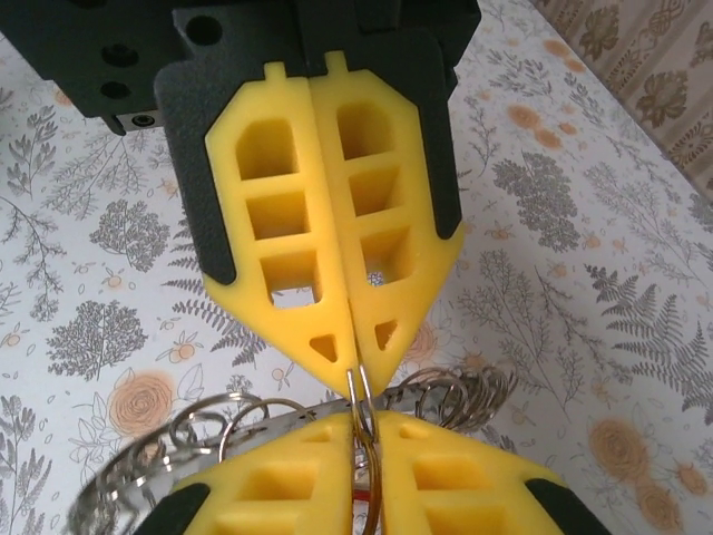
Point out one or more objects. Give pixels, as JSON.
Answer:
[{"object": "keyring", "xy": [457, 392]}]

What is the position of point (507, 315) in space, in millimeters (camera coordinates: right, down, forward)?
(124, 41, 365)

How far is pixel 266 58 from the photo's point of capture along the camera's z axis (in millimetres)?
78

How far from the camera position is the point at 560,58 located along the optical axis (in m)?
0.598

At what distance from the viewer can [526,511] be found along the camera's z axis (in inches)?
2.21

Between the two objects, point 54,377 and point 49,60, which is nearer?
point 49,60

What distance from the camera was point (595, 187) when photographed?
0.467m

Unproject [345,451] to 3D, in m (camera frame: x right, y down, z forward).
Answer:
(-0.002, 0.031, 0.073)

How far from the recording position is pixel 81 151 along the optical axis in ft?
1.269

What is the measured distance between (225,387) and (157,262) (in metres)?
0.117

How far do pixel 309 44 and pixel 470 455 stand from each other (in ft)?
0.249

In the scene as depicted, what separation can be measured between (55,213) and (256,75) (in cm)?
35.6

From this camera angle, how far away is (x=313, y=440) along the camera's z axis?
0.079m

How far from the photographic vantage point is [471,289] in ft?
1.227

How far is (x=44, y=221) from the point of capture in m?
0.344

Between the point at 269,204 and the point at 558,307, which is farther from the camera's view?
the point at 558,307

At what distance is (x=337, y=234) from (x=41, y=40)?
6.6 cm

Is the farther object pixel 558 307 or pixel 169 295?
pixel 558 307
